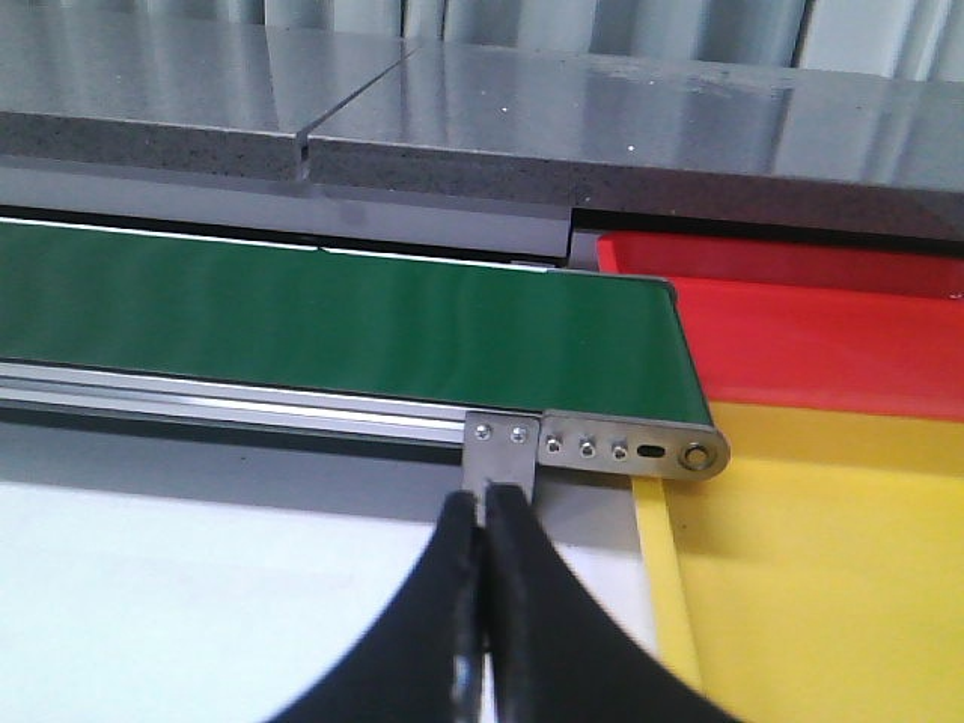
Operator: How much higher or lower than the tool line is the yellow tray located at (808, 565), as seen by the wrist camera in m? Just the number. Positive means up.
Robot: -0.143
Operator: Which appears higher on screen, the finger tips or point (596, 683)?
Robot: the finger tips
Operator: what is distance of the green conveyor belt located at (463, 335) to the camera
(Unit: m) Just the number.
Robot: 0.378
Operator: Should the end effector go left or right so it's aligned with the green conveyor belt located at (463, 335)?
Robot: left
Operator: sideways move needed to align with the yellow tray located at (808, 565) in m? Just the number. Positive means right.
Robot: 0.147
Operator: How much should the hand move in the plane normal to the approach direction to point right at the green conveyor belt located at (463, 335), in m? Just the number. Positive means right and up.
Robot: -0.012, -0.058
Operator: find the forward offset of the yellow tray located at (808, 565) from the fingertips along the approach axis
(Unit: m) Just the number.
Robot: 0.187
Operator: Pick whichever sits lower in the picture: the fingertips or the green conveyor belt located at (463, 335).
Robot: the fingertips
